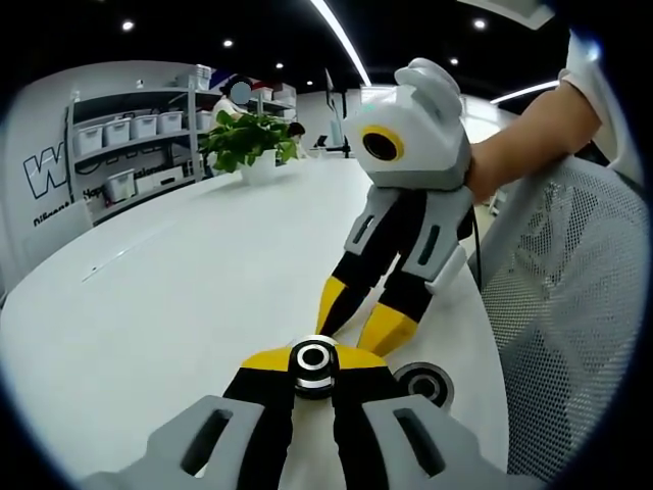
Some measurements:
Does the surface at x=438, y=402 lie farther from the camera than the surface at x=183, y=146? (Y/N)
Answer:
N.
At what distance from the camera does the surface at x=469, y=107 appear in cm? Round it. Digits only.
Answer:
363
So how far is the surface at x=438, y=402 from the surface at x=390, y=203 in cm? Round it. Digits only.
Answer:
14
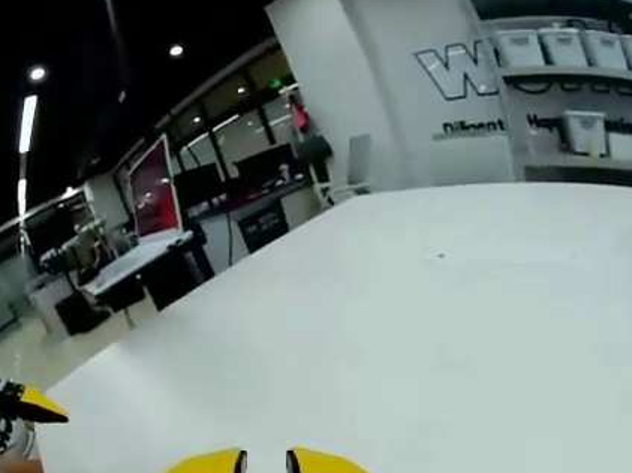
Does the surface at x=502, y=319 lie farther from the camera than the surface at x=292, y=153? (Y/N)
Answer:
N.
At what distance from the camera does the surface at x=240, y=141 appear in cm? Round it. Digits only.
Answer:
395
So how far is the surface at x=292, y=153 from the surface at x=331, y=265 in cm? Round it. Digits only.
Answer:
228
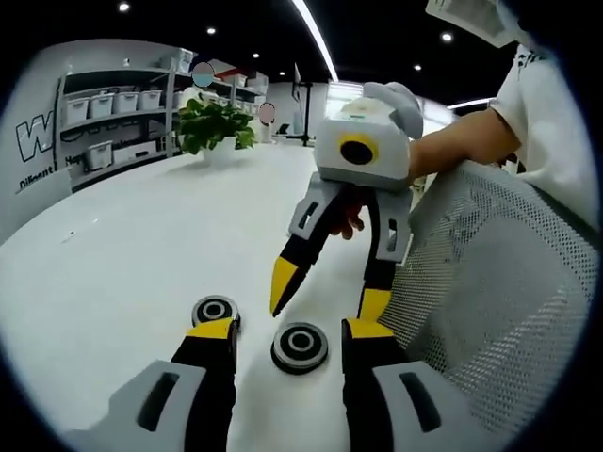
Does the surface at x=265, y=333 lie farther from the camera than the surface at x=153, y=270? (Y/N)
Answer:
N.
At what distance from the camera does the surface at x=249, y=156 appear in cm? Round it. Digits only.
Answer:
102
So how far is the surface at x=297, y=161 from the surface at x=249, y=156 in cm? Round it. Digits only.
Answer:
27
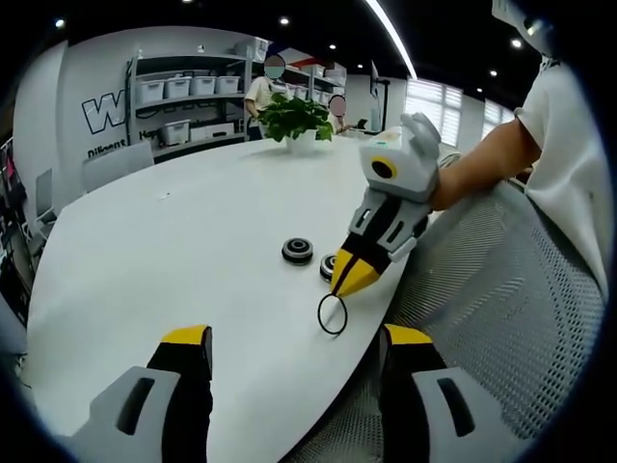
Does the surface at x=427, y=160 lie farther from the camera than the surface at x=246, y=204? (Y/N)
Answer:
N.
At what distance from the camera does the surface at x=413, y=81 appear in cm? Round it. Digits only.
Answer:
369
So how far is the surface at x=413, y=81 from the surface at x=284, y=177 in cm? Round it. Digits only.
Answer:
582
